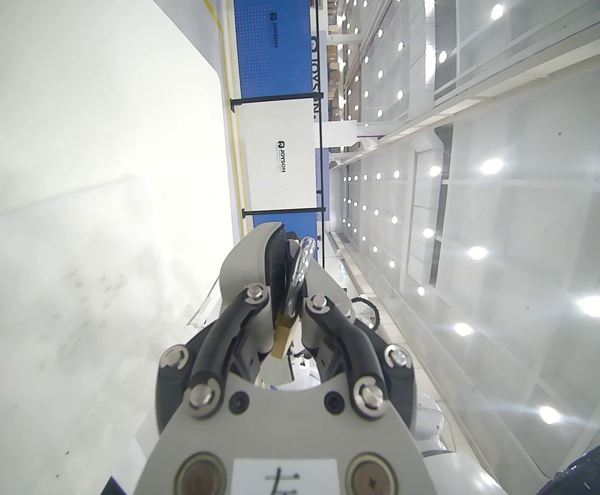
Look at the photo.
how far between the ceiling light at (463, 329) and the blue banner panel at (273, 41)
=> About 228.9 inches.
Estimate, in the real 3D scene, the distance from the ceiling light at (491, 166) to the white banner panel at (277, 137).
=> Just about 152.4 inches.
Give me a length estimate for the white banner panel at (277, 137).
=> Somewhere around 49.1 inches.
